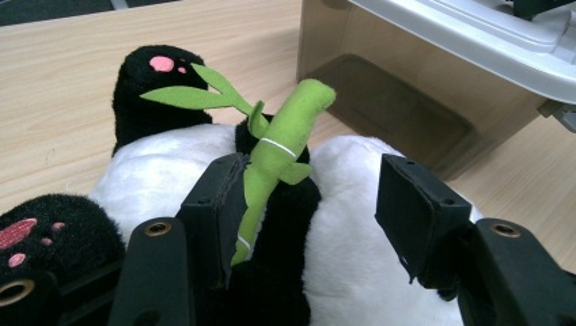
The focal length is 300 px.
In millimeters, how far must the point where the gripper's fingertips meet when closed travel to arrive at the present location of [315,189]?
20

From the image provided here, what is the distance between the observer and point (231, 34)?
1.279 ft

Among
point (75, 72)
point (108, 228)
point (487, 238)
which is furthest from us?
point (75, 72)

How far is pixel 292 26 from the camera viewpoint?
426 mm

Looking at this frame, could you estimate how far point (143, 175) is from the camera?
11.4 centimetres

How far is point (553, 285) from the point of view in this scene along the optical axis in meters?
0.050

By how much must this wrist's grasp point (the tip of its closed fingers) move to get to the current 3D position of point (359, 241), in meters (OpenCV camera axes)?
(0.016, 0.021, -0.007)

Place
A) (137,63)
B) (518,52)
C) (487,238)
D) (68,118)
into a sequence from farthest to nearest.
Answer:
(68,118) → (518,52) → (137,63) → (487,238)

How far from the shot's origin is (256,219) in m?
0.095

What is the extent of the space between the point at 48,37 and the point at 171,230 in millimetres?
399

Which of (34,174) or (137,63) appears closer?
(137,63)

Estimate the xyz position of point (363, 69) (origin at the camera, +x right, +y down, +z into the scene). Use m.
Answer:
(0.063, -0.078, 0.245)

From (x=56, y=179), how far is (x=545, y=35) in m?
0.364

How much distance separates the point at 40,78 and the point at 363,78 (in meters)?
0.316

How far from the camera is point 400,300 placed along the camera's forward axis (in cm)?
10.6

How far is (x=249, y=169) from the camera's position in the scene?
0.341ft

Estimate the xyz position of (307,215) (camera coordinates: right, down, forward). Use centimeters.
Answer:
(0.8, 2.2, 12.4)

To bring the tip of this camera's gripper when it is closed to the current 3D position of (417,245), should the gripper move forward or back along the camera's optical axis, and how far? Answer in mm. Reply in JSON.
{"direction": "back", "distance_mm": 38}

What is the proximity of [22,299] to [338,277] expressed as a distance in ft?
0.296

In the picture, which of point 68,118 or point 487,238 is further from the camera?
point 68,118

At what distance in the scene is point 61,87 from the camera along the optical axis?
28.9 cm

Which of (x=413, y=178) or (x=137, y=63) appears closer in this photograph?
(x=413, y=178)

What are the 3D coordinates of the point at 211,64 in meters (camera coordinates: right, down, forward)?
(-0.090, -0.115, 0.344)

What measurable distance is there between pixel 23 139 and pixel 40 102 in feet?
0.152

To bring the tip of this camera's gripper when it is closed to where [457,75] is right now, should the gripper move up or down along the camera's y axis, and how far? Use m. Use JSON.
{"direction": "up", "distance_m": 0.067}

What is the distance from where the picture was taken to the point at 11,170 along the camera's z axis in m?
0.227

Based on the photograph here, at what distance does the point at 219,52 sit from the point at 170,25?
0.086 meters
